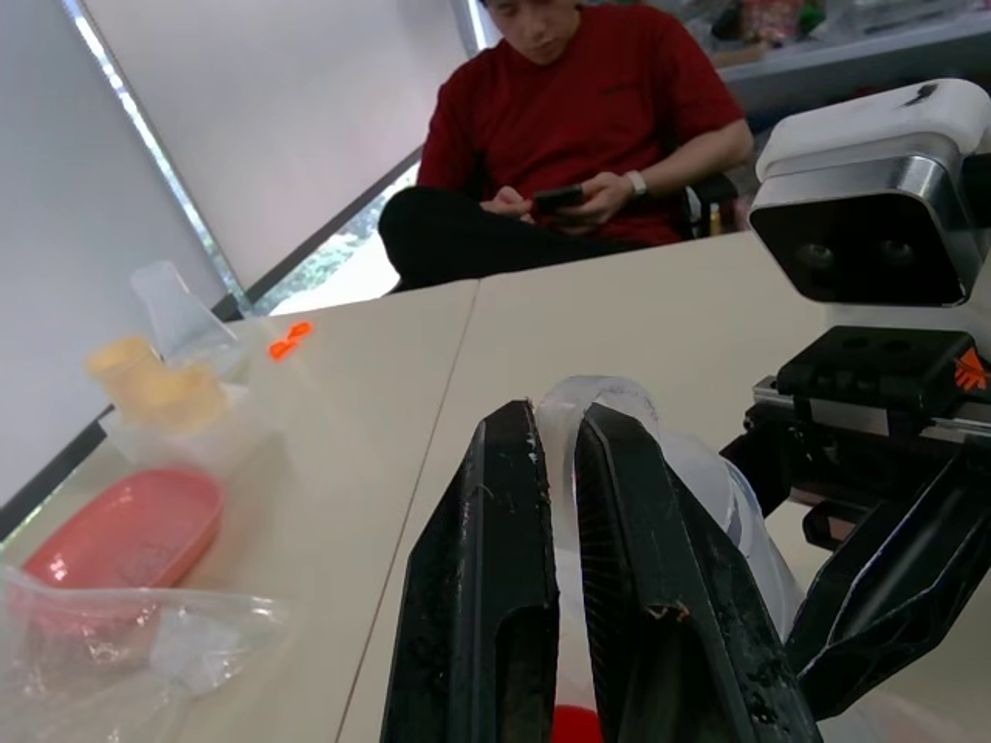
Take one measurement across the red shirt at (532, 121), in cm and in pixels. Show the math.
Real span: about 55.5 cm
Opposite edges: (421, 167), (702, 52)
Span in the image = sqrt((702 - 421)^2 + (167 - 52)^2) = 304 px
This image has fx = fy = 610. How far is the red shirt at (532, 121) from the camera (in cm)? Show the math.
Depth = focal length * real span / span in the image = 610 * 55.5 / 304 = 111.4 cm
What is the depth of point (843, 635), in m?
0.104
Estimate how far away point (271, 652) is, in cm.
36.3
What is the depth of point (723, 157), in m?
1.045
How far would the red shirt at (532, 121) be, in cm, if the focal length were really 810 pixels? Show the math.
Depth = focal length * real span / span in the image = 810 * 55.5 / 304 = 147.9 cm
